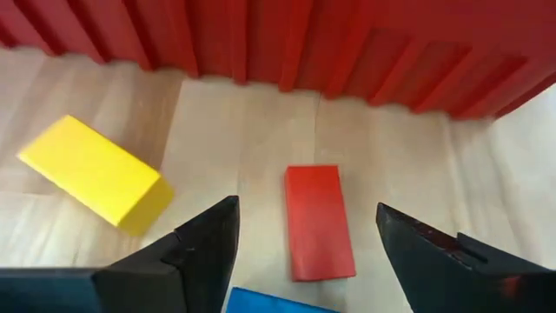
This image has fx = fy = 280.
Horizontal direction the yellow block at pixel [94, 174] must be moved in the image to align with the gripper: right.
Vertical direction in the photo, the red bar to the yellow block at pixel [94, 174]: up.
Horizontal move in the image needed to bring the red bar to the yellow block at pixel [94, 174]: left.
